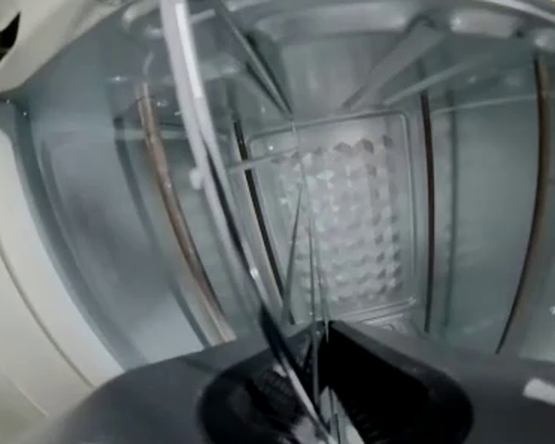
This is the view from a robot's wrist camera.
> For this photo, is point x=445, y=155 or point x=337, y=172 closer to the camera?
Going with point x=445, y=155.
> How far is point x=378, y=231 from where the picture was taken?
It's roughly 27 centimetres from the lens.
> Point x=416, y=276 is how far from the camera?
27 centimetres or so.
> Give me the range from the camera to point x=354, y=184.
Estimated at 25 centimetres.
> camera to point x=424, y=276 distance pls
Close to 25 centimetres.
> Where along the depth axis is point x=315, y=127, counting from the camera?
Roughly 24 centimetres.
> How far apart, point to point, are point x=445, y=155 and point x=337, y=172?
Somewhere around 12 centimetres.
